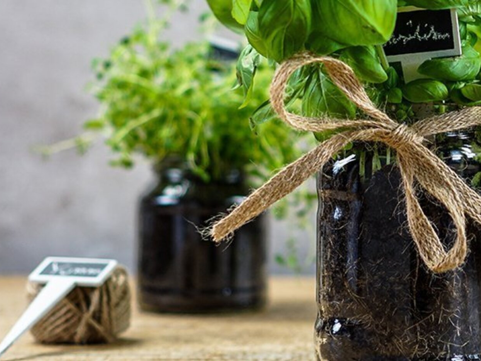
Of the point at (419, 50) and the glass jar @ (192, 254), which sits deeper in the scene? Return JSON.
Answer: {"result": "glass jar @ (192, 254)"}
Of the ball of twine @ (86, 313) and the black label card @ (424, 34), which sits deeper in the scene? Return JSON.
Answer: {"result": "ball of twine"}
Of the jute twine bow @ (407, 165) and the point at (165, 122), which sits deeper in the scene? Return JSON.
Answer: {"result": "point at (165, 122)"}
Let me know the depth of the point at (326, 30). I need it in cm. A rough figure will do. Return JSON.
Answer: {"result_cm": 63}
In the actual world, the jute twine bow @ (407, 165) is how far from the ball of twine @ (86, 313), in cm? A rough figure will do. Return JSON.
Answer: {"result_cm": 31}
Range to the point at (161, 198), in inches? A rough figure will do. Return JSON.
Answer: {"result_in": 43}
